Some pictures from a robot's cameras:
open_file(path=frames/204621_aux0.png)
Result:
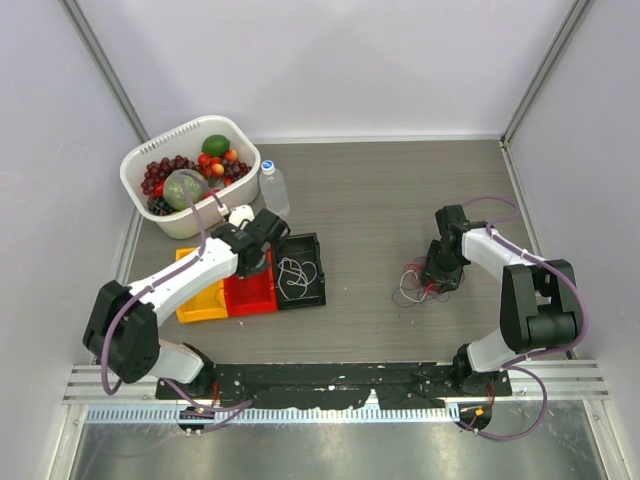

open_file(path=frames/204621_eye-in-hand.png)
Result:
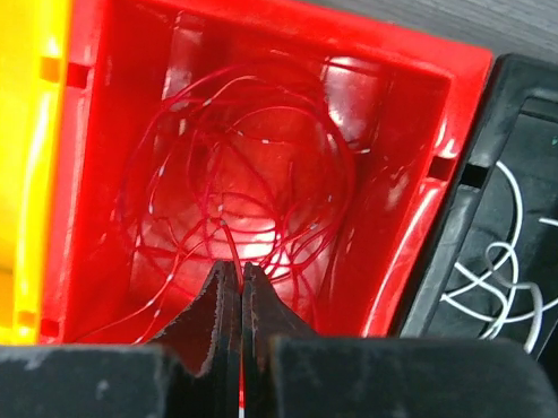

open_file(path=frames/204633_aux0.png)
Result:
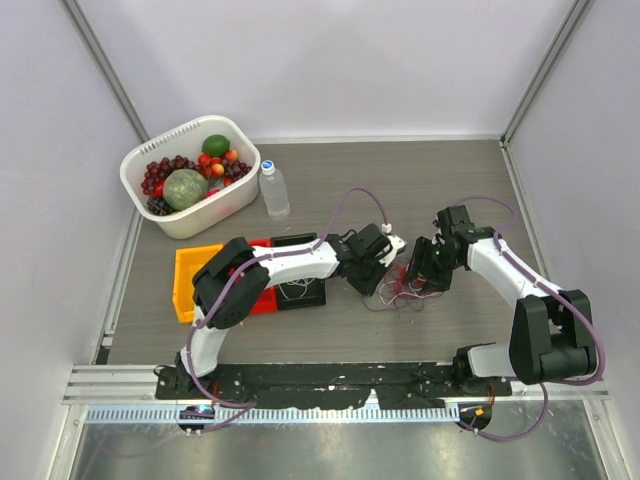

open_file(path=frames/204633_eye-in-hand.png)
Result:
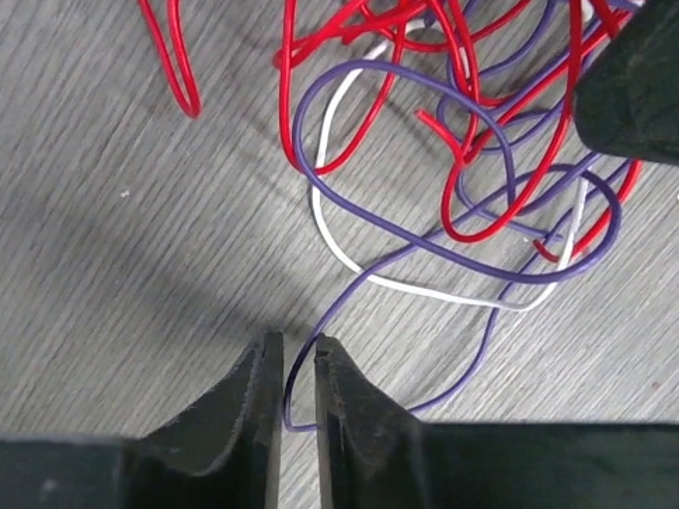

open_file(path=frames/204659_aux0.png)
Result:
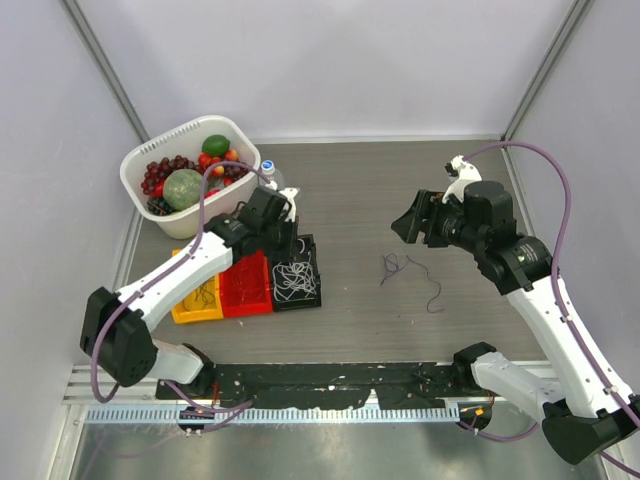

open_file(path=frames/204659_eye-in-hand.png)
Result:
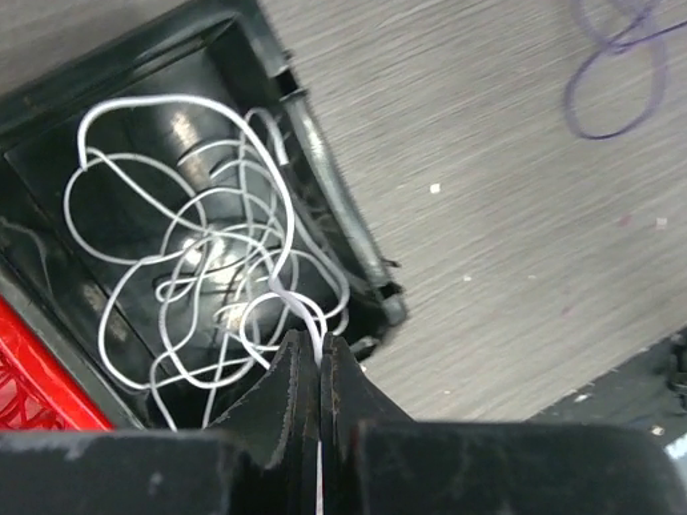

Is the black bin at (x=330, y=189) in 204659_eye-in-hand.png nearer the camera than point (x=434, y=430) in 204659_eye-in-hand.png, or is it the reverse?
point (x=434, y=430) in 204659_eye-in-hand.png
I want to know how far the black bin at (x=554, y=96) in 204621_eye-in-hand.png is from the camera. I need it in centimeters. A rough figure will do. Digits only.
13
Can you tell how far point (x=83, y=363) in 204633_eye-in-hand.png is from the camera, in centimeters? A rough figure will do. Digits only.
14
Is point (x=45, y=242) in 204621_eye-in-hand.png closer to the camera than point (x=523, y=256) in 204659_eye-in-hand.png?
Yes
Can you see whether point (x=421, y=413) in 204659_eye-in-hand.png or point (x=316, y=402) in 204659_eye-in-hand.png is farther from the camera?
point (x=421, y=413) in 204659_eye-in-hand.png
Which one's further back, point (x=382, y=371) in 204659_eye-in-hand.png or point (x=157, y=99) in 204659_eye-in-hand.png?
point (x=382, y=371) in 204659_eye-in-hand.png
